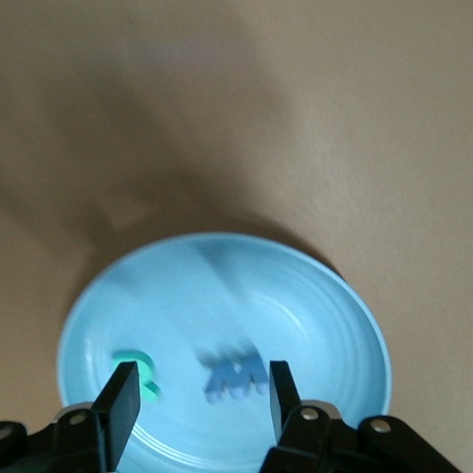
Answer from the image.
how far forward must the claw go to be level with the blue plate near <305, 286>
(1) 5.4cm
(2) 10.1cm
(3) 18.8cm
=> (1)
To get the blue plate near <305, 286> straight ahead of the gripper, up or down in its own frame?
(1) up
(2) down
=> (1)
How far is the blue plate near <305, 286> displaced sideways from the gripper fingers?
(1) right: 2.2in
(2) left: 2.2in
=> (1)
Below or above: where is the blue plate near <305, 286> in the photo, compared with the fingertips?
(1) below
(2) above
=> (2)
